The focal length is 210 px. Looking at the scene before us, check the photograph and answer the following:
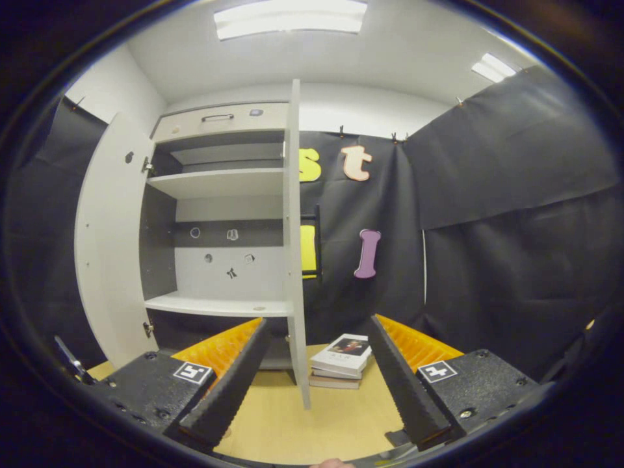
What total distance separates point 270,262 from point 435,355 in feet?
2.456

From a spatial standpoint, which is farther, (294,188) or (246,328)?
(294,188)

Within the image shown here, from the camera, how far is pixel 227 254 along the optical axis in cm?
77.2

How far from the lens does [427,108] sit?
1450 millimetres

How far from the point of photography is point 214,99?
1.398m

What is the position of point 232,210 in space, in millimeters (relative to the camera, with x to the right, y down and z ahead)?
(-318, -106, 784)

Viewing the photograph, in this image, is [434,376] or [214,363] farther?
[214,363]

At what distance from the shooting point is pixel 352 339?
0.786 meters

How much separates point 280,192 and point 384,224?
634mm

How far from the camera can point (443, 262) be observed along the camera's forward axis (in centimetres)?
92.8

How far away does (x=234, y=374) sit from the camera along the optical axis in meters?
0.075

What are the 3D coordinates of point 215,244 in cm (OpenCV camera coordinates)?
(-38.6, 4.4, 76.8)

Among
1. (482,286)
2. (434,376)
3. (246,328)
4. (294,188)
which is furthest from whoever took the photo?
(482,286)

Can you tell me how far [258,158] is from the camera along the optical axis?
775 mm

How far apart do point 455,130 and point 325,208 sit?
0.863 metres

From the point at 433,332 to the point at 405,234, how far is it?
2.228ft

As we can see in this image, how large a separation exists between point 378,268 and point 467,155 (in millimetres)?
827

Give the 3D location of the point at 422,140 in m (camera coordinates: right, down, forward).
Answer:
(0.659, -0.639, 1.002)

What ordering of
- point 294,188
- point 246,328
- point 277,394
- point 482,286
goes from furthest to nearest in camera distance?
point 482,286 > point 277,394 > point 294,188 > point 246,328

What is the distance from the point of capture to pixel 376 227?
1.096m

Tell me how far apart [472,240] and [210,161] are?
1227 millimetres

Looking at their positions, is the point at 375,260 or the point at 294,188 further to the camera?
the point at 375,260

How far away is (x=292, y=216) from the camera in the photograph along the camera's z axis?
0.311 meters
